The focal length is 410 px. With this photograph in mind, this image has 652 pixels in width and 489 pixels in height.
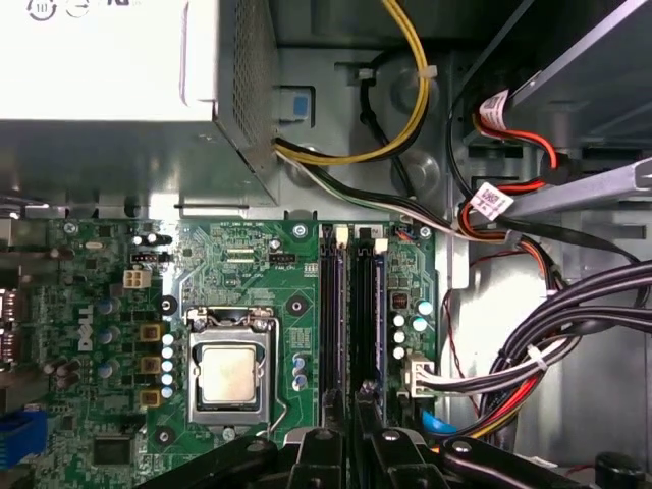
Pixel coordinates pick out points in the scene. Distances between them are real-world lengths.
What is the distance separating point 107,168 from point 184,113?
0.224 ft

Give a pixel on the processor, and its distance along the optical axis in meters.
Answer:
[226, 373], 0.226 meters

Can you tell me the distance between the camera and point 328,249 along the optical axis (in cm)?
23.0

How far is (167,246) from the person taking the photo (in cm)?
23.3

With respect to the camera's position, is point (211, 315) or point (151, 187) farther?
point (211, 315)

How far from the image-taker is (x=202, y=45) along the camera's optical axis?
0.093 m

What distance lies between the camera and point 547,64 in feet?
0.505

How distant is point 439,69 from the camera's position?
0.810 ft

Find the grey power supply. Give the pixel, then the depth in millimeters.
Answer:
(101, 93), 93 millimeters

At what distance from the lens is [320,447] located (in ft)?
0.325

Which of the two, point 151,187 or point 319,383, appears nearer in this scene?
point 151,187

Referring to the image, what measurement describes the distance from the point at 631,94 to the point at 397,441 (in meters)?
0.169

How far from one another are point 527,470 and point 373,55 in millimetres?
234

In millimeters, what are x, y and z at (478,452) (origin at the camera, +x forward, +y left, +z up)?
(100, -38, -51)

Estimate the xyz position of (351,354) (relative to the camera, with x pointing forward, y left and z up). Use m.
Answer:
(0.226, -0.015, -0.058)

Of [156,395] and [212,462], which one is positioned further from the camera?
[156,395]

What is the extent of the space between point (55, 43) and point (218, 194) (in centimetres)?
11.0

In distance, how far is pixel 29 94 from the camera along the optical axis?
0.093 metres

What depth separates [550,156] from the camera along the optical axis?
0.162 metres
